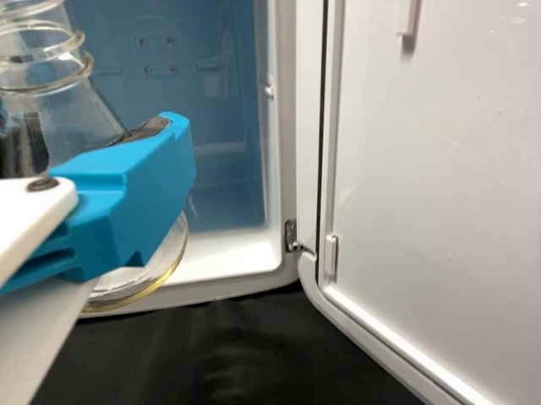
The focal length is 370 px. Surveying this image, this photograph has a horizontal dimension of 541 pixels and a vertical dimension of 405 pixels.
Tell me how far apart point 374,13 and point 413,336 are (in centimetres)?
19.8

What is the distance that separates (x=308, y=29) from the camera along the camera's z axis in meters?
0.24

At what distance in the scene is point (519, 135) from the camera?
158 millimetres

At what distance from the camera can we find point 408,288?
235mm

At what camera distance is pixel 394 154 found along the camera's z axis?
0.22 metres

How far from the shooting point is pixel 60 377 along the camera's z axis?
0.29m

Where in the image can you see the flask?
(51,93)

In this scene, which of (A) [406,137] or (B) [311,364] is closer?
(A) [406,137]

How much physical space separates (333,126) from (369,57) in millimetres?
50

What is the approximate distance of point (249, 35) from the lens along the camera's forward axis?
436 millimetres

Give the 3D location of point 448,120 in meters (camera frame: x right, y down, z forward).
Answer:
(0.089, -0.041, 0.183)

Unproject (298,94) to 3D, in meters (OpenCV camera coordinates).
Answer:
(0.023, -0.079, 0.267)

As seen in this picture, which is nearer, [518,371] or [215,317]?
[518,371]

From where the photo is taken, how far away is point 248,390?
0.27m

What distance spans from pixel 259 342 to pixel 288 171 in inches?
5.62

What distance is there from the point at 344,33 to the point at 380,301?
0.587 feet

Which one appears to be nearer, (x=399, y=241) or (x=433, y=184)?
(x=433, y=184)

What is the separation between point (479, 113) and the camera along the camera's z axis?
17.0 cm
